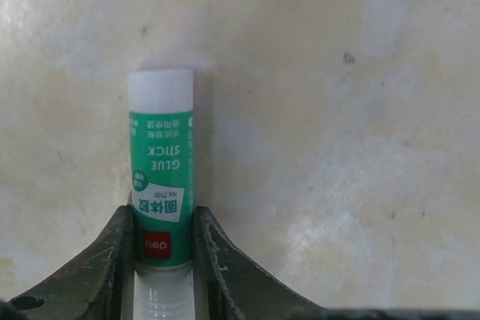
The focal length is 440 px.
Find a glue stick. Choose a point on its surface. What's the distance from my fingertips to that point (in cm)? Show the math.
Where the fingertips would meet: at (167, 216), depth ~ 14.9 cm
Glue stick: at (159, 88), depth ~ 12.6 cm
Ahead = object depth - fingertip depth = 12.6 - 14.9 = -2.3 cm
Right of the fingertips ~ -0.2 cm
Down from the fingertips ~ -3.9 cm
Straight-line distance = sqrt(ahead**2 + right**2 + down**2) = sqrt((-2.3)**2 + (-0.2)**2 + (-3.9)**2) = 4.5 cm
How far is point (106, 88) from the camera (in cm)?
14.5
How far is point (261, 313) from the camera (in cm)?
6.7
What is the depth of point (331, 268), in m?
0.151
